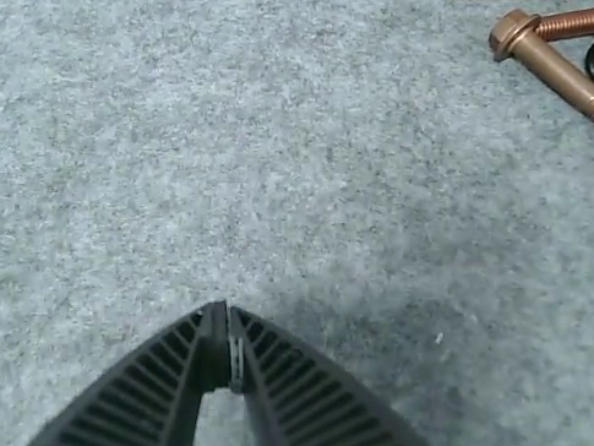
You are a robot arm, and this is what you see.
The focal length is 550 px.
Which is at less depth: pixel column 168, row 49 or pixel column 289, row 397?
pixel column 289, row 397
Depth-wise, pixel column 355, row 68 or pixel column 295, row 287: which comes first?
pixel column 295, row 287
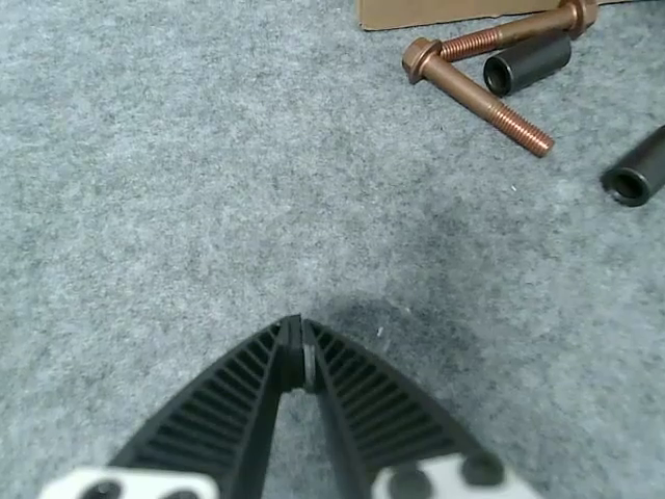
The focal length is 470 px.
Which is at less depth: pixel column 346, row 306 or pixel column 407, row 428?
pixel column 407, row 428
